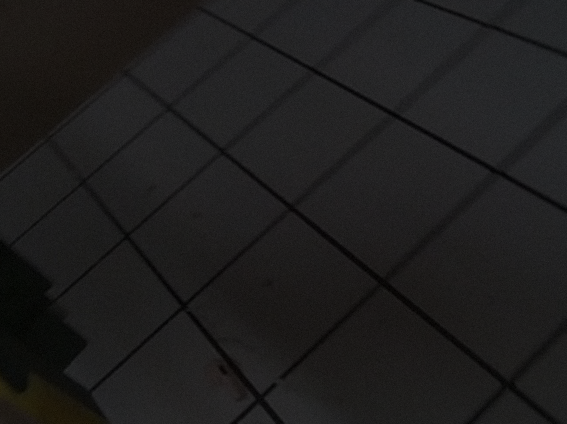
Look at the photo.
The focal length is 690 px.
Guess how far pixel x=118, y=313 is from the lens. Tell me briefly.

Its depth is about 48.8 centimetres.

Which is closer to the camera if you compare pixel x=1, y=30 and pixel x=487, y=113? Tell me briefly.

Pixel x=487, y=113 sits closer.

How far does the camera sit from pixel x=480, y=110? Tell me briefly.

Its depth is about 45.9 centimetres.

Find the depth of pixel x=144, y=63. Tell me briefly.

Maybe 68.8 centimetres.

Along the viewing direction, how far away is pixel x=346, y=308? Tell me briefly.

About 40.9 centimetres.

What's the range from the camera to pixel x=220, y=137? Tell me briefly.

56.2 centimetres, roughly.

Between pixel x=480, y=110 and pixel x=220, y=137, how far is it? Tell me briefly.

roughly 21.0 centimetres

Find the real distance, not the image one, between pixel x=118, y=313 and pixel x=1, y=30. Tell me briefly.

It's about 36.0 centimetres.

